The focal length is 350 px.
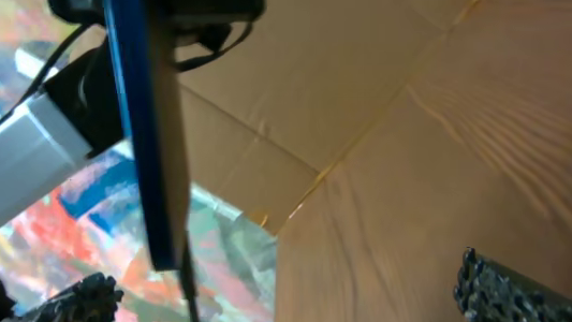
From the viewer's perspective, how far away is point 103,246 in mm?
951

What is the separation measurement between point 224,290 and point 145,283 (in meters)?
0.237

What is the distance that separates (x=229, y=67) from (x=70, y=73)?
526 mm

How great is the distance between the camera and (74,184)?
2.863 ft

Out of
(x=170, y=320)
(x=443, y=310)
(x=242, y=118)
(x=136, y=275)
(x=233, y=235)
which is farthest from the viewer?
(x=170, y=320)

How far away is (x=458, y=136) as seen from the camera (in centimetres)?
47.6

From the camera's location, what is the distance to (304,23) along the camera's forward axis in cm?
68.2

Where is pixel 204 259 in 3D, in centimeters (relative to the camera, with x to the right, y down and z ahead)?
(-22.8, 27.4, 96.1)

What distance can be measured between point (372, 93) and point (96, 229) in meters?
0.798

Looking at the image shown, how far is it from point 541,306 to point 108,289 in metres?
0.101

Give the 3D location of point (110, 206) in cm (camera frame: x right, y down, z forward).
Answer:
(-46.5, 12.1, 89.8)

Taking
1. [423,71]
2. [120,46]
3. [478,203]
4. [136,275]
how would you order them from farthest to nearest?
[136,275] → [423,71] → [478,203] → [120,46]

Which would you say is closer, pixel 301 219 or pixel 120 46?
pixel 120 46

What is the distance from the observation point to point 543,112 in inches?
14.92

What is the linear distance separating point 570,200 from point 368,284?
0.249 metres

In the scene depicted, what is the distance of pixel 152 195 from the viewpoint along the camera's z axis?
93 mm

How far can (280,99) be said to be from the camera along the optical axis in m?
0.749

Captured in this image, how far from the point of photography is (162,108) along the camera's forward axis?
0.094m

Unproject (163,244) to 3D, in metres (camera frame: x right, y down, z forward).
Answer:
(-0.035, 0.024, 0.097)

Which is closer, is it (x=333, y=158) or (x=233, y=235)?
(x=333, y=158)

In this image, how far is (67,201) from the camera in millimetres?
893

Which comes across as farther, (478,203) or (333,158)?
(333,158)

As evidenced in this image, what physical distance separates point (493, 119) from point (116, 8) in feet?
1.524
